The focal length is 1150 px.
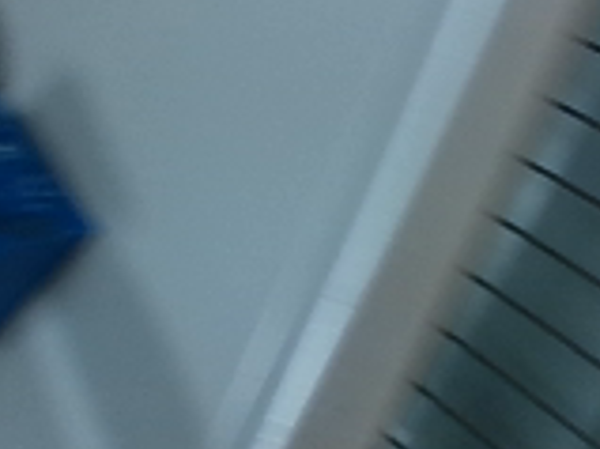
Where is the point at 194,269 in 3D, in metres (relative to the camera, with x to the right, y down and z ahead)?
(-0.022, 0.009, 0.240)

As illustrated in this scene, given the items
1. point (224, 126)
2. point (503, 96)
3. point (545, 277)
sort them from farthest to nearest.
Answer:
point (545, 277)
point (224, 126)
point (503, 96)

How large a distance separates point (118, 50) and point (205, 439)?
89mm

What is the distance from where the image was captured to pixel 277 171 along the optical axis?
228 millimetres

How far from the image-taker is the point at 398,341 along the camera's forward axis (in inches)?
8.59

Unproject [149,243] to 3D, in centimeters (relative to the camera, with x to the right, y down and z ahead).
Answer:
(-3.2, 0.4, 24.9)

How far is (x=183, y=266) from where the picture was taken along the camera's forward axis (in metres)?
0.242

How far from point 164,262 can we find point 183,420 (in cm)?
3.3

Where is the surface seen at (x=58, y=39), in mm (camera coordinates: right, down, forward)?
(-57, -44, 275)

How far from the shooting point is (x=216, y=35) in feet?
0.792

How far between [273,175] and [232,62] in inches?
1.07

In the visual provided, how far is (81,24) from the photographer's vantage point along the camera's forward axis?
0.270 metres

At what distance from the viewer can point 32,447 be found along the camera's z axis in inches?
10.46

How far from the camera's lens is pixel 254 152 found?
23.2 centimetres

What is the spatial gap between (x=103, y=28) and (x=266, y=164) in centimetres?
6.1

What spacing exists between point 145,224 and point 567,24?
9.9cm

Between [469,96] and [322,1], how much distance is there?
0.124 feet

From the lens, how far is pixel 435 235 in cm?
21.3

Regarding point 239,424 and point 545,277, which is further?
point 545,277

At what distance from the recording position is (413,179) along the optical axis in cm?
21.1

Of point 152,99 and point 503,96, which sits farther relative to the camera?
point 152,99

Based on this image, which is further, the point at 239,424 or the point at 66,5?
the point at 66,5

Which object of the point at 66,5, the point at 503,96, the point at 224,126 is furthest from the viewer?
the point at 66,5
